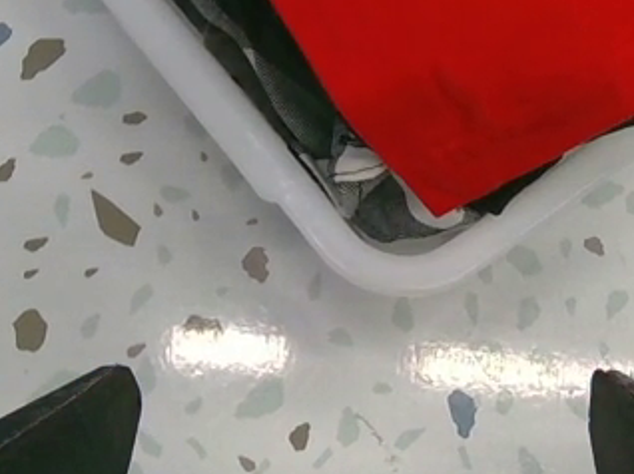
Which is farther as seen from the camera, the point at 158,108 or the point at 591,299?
the point at 158,108

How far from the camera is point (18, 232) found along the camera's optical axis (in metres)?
0.37

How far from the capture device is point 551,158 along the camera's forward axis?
239mm

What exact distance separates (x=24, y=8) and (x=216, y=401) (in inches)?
8.47

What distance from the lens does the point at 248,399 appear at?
1.149 feet

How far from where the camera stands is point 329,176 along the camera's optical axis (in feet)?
0.86

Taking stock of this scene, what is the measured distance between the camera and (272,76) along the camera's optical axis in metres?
0.29

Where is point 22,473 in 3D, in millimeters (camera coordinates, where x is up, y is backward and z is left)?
(-31, -105, 38)

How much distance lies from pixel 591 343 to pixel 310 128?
0.567 feet

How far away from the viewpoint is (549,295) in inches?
14.20

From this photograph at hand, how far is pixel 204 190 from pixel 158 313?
0.202 ft

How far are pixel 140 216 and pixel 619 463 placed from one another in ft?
0.94

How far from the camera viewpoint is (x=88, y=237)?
14.56 inches

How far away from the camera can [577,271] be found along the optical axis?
0.36m

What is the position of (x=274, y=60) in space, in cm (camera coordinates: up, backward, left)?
(6.0, -27.0, 1.4)

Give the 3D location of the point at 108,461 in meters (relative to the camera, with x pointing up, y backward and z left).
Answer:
(-0.038, -0.135, 0.035)

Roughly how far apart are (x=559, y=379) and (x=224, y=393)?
0.15m

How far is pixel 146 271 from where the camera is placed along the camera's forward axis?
1.200 feet

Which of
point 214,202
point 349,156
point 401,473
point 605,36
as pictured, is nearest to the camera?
point 605,36

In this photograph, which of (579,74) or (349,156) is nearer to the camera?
(579,74)

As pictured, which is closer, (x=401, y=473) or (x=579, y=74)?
(x=579, y=74)

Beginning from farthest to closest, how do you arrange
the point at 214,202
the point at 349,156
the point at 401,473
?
the point at 214,202 > the point at 401,473 > the point at 349,156

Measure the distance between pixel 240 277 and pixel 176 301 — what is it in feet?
0.10
